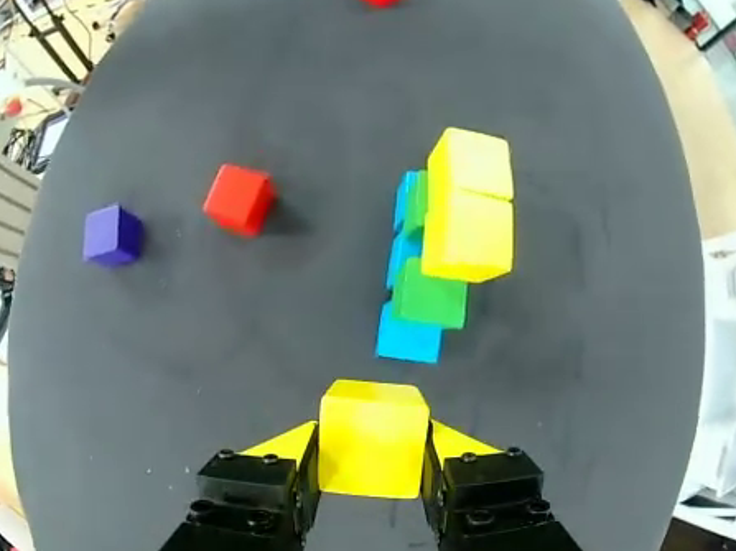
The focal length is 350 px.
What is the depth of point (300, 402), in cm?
19.8
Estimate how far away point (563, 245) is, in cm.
23.4
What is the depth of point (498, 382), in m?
0.215
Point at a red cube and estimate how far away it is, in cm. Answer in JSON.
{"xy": [242, 194], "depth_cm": 17.7}
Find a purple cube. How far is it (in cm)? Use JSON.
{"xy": [114, 232], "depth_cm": 16.2}
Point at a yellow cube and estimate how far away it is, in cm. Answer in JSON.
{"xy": [369, 421], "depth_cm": 9.7}
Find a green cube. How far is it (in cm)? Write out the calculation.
Pixel: (435, 301)
Edge pixels: (396, 285), (467, 300)
Size in the image = sqrt((467 - 396)^2 + (300 - 285)^2) = 73 px
Real size: about 3.3 cm
Depth = focal length * real size / size in the image = 350 * 3.3 / 73 = 15.8 cm
